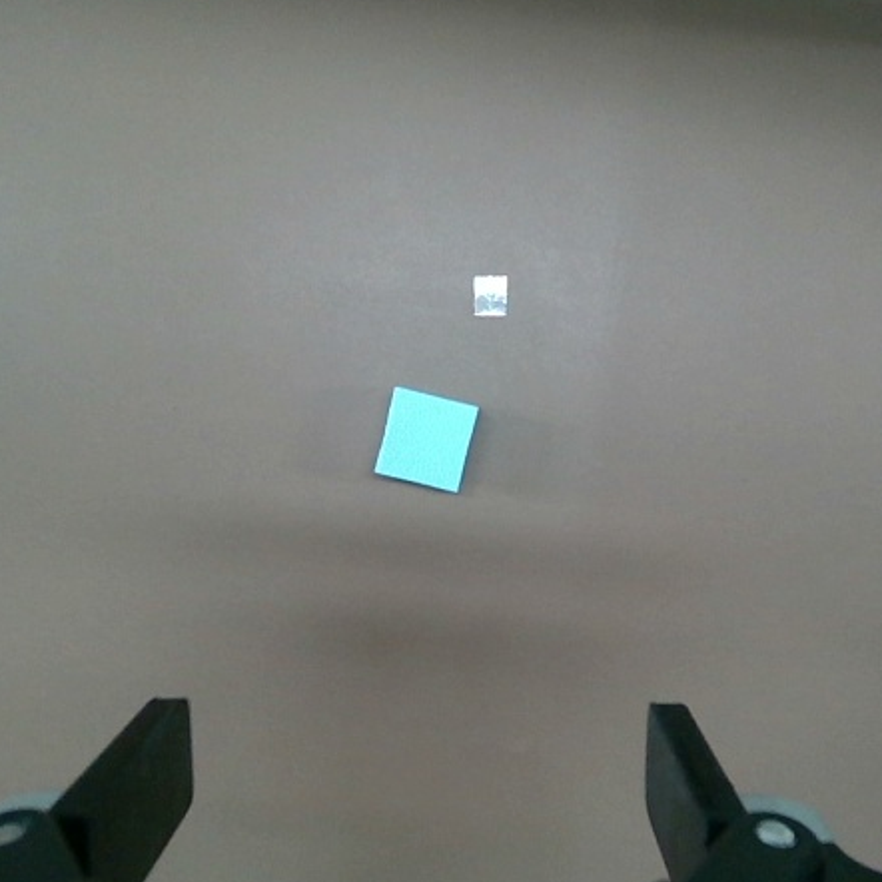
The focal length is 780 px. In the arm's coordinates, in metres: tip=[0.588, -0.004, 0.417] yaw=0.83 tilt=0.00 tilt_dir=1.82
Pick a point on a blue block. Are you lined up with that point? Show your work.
Blue block: pixel (428, 428)
Spot straight below the gripper: (456, 470)
Gap right in the image: about -0.019 m
Gap up in the image: about 0.030 m
Image right, in the arm's axes = (cos(yaw), sin(yaw)) = (cos(0.83), sin(0.83)) = (0.675, 0.738)
Image up, in the arm's axes = (-sin(yaw), cos(yaw)) = (-0.738, 0.675)
Move = gap right * image right + gap up * image up = -0.019 * (0.675, 0.738) + 0.030 * (-0.738, 0.675) = (-0.035, 0.006) m
New position = tip + move = (0.588, -0.004) + (-0.035, 0.006) = (0.553, 0.002) m
Distance to move = sqrt((-0.035)^2 + 0.006^2) = 0.036 m
Lined up (within 0.02 m)? 0.036 >= 0.02, so no
